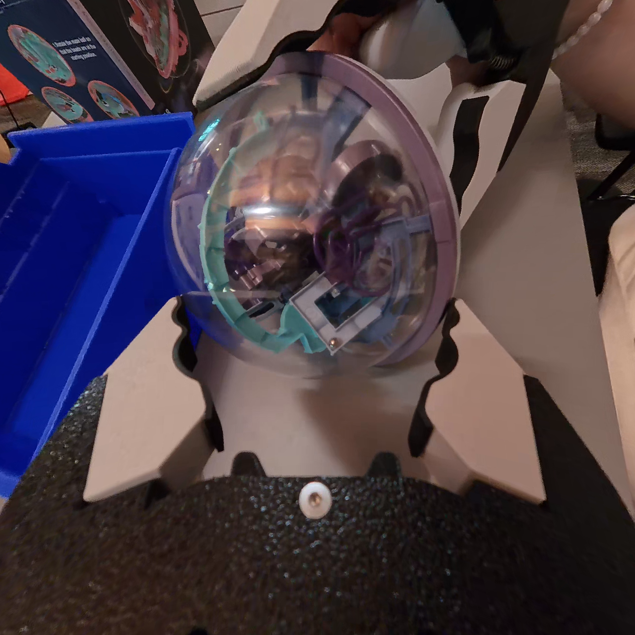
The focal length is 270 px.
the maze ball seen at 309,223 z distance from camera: 0.100 m.
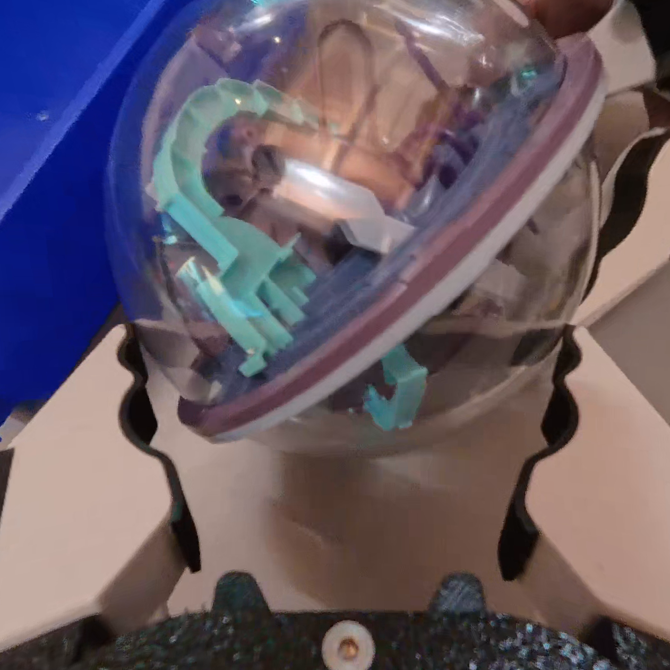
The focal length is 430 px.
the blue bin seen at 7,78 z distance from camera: 0.259 m.
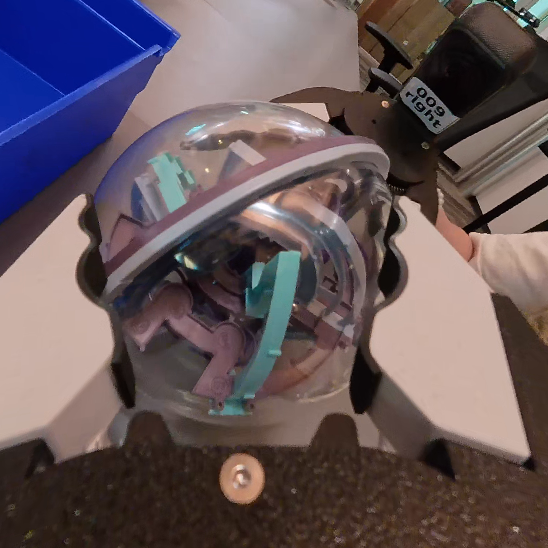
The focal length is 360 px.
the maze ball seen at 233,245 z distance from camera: 0.129 m.
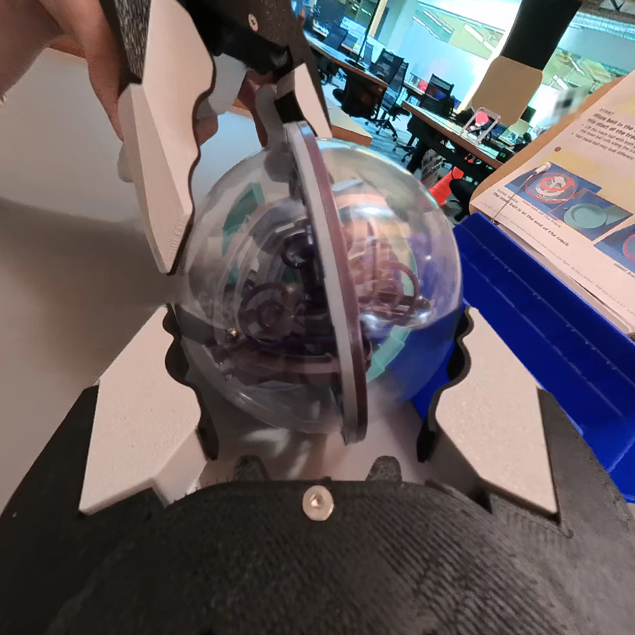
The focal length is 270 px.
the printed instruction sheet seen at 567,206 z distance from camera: 0.322 m.
